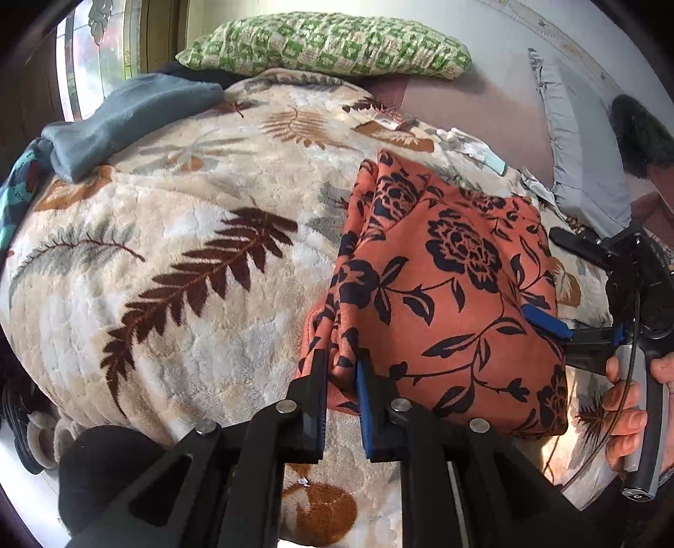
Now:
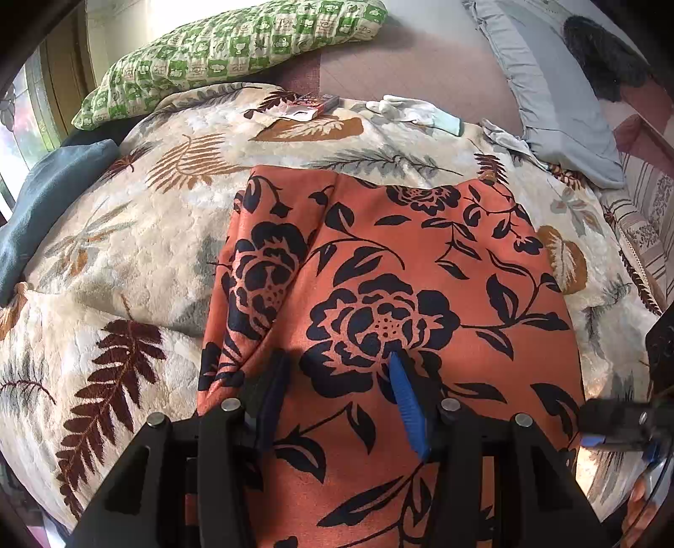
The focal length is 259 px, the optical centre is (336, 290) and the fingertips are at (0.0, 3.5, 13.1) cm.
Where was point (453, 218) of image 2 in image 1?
[498, 215]
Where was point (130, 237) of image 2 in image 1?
[252, 161]
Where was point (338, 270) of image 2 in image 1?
[440, 211]
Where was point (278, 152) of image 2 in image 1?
[374, 145]
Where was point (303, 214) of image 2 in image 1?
[415, 181]
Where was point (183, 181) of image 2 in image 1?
[298, 139]
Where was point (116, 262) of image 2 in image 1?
[240, 173]
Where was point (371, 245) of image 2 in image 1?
[454, 209]
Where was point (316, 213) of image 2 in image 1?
[422, 183]
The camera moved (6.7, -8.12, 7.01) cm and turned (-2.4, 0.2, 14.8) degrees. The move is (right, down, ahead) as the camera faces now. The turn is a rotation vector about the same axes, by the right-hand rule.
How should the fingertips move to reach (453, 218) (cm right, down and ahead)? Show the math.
Same point in image 1: (498, 215)
Lens distortion: too large to triangulate
Depth by eye ≈ 17.3 cm
Right of the camera ≈ 8.6 cm
Down from the camera ≈ -5.3 cm
From the fingertips = (right, down, depth) - fingertips = (8.6, -5.3, 17.3) - (0.0, 3.5, 13.1) = (8.6, -8.8, 4.2) cm
Between the fingers? no
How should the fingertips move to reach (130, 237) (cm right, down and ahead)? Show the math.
Same point in image 1: (252, 161)
Lens distortion: too large to triangulate
Depth by eye ≈ 19.2 cm
Right of the camera ≈ -20.4 cm
Down from the camera ≈ -5.2 cm
From the fingertips = (right, down, depth) - fingertips = (-20.4, -5.2, 19.2) - (0.0, 3.5, 13.1) = (-20.4, -8.7, 6.1) cm
Between the fingers? no
